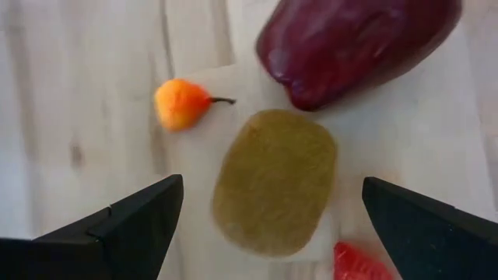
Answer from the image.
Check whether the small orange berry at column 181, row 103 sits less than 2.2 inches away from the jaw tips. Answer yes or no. No.
